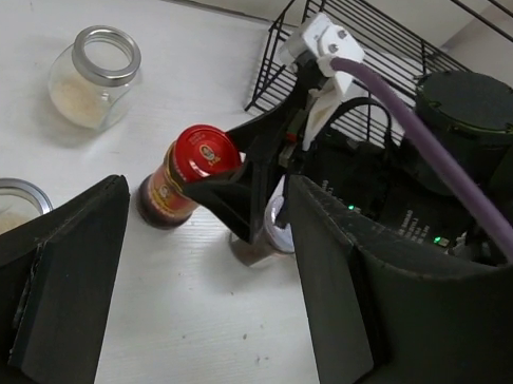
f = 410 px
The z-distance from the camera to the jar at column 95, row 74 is 40.5 cm.
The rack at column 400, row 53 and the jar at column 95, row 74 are 72.9 cm apart.
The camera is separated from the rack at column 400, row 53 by 90.6 cm.
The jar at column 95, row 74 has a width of 8.2 cm.
